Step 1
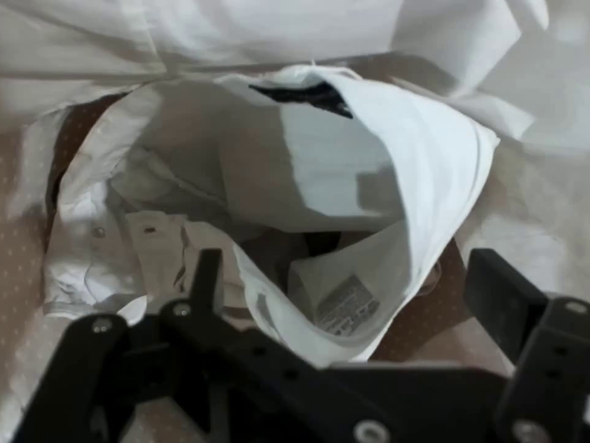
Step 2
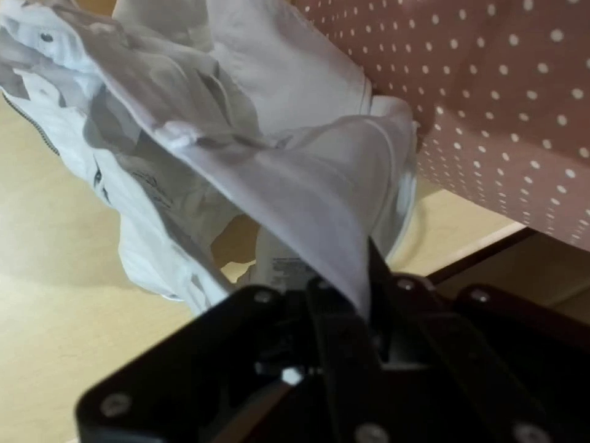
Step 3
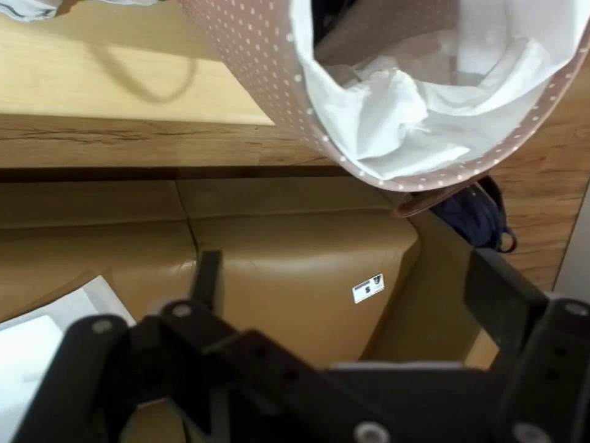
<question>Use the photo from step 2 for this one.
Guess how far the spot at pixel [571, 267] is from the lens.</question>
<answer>88.5 cm.</answer>
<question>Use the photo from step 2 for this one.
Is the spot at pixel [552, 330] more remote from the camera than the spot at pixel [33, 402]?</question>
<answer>No.</answer>
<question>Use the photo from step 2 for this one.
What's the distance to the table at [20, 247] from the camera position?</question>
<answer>43.6 cm.</answer>
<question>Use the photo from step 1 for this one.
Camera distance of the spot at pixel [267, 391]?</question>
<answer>8.2 cm.</answer>
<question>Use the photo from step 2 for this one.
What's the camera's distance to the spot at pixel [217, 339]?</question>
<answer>10.1 cm.</answer>
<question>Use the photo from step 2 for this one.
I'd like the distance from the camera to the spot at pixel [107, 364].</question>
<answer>49.7 cm.</answer>
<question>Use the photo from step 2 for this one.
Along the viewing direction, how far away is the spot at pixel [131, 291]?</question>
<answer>48.0 cm.</answer>
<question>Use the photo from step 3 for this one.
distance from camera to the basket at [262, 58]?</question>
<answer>30.5 cm.</answer>
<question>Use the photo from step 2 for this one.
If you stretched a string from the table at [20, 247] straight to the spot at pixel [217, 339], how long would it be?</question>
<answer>42.3 cm.</answer>
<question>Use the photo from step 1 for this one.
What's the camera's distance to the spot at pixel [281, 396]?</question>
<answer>8.0 cm.</answer>
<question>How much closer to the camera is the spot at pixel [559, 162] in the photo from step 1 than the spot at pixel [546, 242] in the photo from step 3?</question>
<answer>211.3 cm.</answer>
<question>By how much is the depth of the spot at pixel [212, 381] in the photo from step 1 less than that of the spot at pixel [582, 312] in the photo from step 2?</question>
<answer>70.1 cm.</answer>
